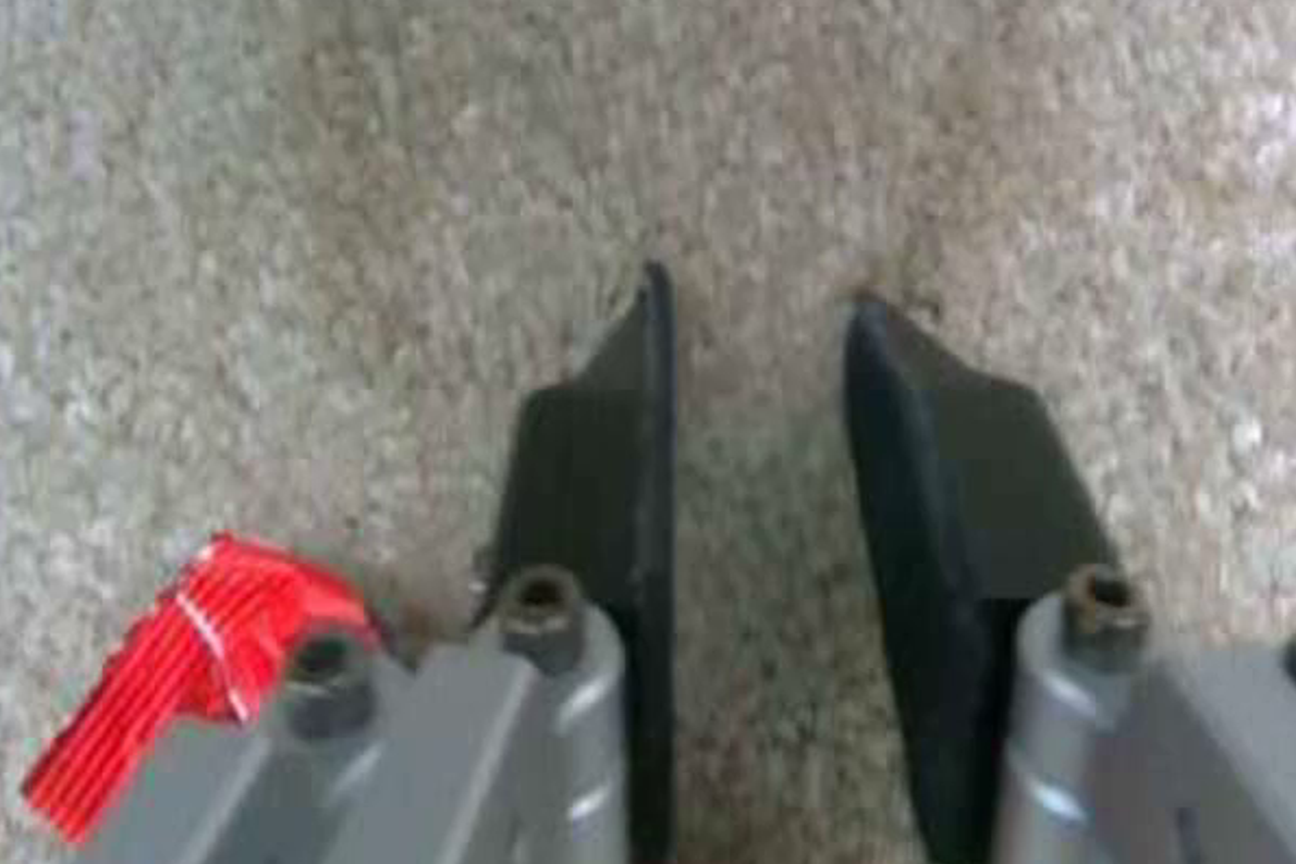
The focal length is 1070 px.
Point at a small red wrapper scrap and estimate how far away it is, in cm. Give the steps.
Location: (201, 653)
Endpoints: (35, 764), (324, 569)
Apparent span = sqrt((324 - 35)**2 + (764 - 569)**2) = 349 px
True span ~ 3.5 cm
Depth = focal length * true span / apparent span = 1070 * 3.5 / 349 = 10.7 cm
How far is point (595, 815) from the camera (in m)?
0.081
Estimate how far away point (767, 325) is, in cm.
12.5
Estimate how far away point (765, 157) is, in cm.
12.9
